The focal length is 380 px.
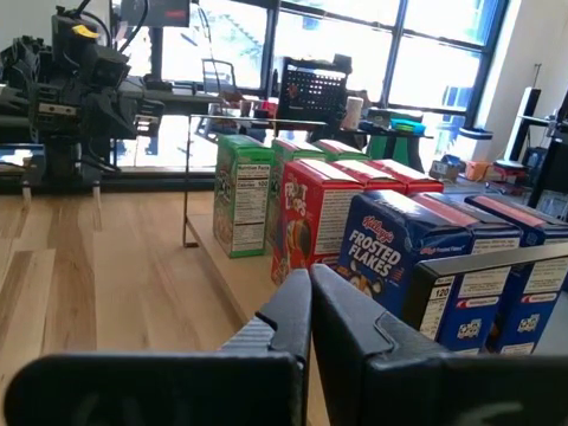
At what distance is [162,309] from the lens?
393 millimetres

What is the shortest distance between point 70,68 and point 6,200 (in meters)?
0.242

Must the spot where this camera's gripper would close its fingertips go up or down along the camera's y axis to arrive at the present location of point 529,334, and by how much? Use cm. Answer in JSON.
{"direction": "down", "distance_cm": 6.8}

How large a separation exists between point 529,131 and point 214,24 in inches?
154.25

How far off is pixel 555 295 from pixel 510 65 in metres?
5.623

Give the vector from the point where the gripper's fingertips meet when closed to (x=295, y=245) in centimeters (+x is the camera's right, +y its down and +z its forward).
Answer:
(0.2, 1.0, 22.5)

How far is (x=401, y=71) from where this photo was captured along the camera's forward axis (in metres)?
4.687

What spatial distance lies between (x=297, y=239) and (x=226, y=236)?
0.120 meters

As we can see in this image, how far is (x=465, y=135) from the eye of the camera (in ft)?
17.068

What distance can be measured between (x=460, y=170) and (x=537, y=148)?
0.932m

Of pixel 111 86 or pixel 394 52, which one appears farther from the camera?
pixel 394 52

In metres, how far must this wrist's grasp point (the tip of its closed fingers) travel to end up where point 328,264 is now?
0.217

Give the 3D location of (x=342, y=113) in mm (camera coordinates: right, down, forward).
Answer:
(410, -705, 2714)

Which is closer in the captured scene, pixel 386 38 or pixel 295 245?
pixel 295 245

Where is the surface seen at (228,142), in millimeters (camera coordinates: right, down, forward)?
(-58, -74, 402)

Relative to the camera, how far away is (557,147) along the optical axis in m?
3.104

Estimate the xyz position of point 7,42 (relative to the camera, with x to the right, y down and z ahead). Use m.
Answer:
(-2.029, -1.254, 2.730)

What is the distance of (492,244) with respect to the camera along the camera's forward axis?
0.796 ft

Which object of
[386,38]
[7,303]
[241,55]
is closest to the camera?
[7,303]

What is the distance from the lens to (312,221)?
12.17 inches

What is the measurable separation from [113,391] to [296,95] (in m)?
2.534

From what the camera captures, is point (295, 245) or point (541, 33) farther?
point (541, 33)

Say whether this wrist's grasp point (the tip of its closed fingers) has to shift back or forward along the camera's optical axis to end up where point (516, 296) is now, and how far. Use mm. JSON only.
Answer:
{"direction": "forward", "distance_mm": 152}

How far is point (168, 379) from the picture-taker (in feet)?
0.116

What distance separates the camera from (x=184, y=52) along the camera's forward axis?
3547 mm

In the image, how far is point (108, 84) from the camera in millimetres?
527

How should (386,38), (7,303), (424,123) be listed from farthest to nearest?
(386,38), (424,123), (7,303)
